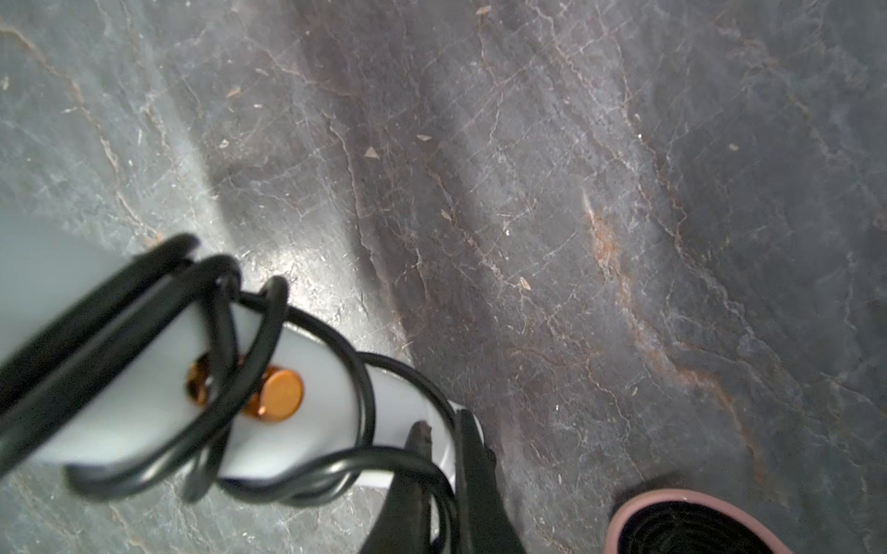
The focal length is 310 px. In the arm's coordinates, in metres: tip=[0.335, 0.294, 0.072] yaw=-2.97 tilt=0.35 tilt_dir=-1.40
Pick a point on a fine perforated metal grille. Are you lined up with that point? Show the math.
Fine perforated metal grille: pixel (672, 527)
Spot straight below the gripper: (438, 445)
Offset right in the picture: about 0.105 m
Offset up in the picture: about -0.060 m
Picture right, in the arm's axes = (cos(yaw), sin(yaw)) = (cos(-2.97), sin(-2.97)) = (-0.985, -0.171)
Picture up, in the arm's axes = (-sin(yaw), cos(yaw)) = (0.171, -0.985)
Move = offset right * picture right + offset up * picture up = 0.105 * (-0.985, -0.171) + (-0.060) * (0.171, -0.985) = (-0.114, 0.041) m
Target = tip + move = (0.335, 0.294) + (-0.114, 0.041) = (0.221, 0.335) m
Length of the move = sqrt((-0.114)^2 + 0.041^2) = 0.121 m
Lined up (within 0.02 m)? 0.121 >= 0.02, so no
